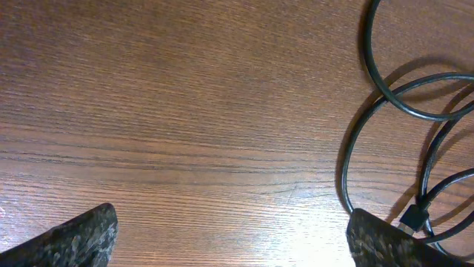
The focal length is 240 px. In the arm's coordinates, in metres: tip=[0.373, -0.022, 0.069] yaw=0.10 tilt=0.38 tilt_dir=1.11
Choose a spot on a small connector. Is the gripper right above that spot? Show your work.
Small connector: pixel (415, 216)
Where the gripper would land: (213, 165)
Error right in the picture ≈ 0.176 m
Error up in the picture ≈ -0.052 m
Picture right, in the arm's axes = (cos(yaw), sin(yaw)) = (cos(0.10), sin(0.10)) = (0.995, 0.100)
Picture up, in the arm's axes = (-sin(yaw), cos(yaw)) = (-0.100, 0.995)
Move = error right × picture right + error up × picture up = 0.176 × (0.995, 0.100) + (-0.052) × (-0.100, 0.995) = (0.180, -0.034) m
New position = tip + move = (0.373, -0.022) + (0.180, -0.034) = (0.553, -0.056) m
Length of the move = √(0.180² + (-0.034)²) = 0.183 m
Lined up (within 0.02 m)? 0.183 ≥ 0.02, so no
